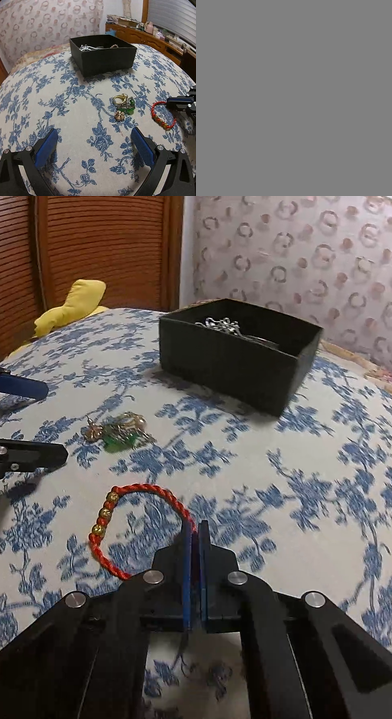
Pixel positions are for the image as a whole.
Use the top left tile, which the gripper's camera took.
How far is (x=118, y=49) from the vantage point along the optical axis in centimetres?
16.1

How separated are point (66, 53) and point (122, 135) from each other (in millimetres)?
289

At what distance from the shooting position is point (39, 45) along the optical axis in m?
1.396

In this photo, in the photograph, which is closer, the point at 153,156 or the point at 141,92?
the point at 153,156

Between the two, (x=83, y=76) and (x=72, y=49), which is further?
(x=72, y=49)

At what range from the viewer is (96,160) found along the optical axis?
92 mm

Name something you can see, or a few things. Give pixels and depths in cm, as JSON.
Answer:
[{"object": "black box", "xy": [104, 55], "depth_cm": 16.1}, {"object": "blue-flowered cloth", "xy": [67, 114], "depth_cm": 13.1}]

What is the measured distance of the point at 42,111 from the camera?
132 mm

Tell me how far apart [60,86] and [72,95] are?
37mm

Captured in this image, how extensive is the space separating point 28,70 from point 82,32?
1.996 m

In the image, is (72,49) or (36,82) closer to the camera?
(36,82)

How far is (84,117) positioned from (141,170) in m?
0.111

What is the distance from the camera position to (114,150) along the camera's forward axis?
101mm

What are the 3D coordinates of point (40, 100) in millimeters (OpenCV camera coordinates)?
(-105, 4, 146)

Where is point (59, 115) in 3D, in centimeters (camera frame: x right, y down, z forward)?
(-5.8, 2.6, 12.9)

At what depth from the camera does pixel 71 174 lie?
78mm

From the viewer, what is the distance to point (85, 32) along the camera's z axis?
168.4 centimetres

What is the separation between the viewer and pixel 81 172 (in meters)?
0.081
